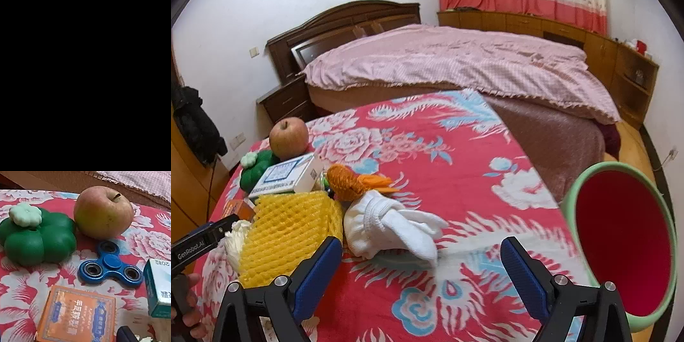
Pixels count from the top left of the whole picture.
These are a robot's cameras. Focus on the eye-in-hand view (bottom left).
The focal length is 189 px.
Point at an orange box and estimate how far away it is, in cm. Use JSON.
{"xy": [76, 320], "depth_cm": 11.6}
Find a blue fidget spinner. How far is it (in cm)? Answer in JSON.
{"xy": [110, 265], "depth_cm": 19.7}
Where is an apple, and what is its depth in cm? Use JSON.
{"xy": [102, 213], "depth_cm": 19.4}
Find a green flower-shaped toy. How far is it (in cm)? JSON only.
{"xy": [36, 237], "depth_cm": 19.2}
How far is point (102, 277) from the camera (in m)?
0.191
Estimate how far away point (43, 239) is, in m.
0.194
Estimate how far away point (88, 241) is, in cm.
23.5
